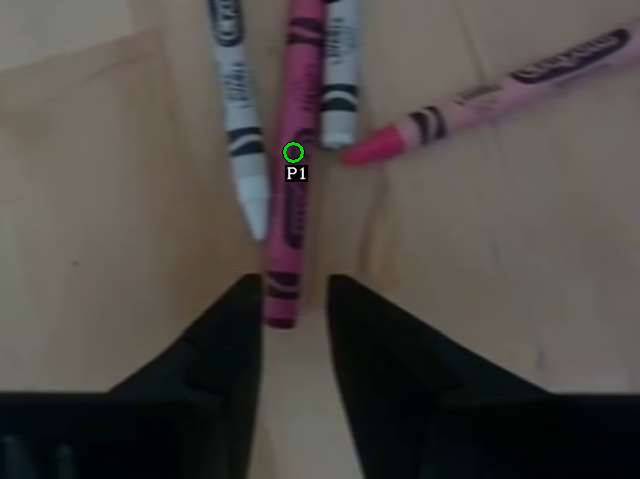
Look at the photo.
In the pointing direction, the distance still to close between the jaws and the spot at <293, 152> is 18mm.
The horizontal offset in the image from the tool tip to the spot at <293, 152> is 2mm to the left.
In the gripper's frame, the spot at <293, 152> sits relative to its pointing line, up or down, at 30mm up.
